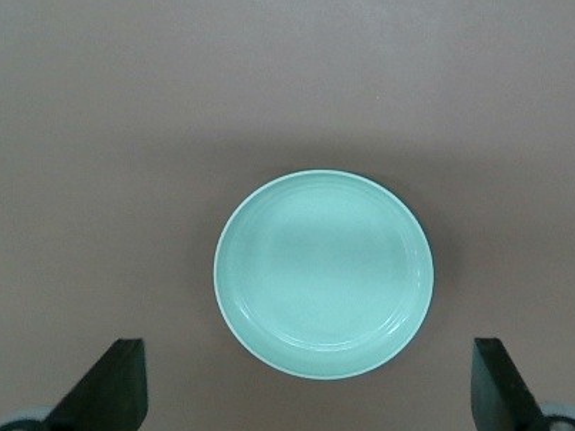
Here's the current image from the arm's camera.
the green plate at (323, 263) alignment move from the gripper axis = 1.1cm left, 8.2cm down
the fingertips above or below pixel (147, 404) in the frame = above
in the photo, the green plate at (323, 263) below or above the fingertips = above
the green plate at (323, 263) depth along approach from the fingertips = 34.6cm
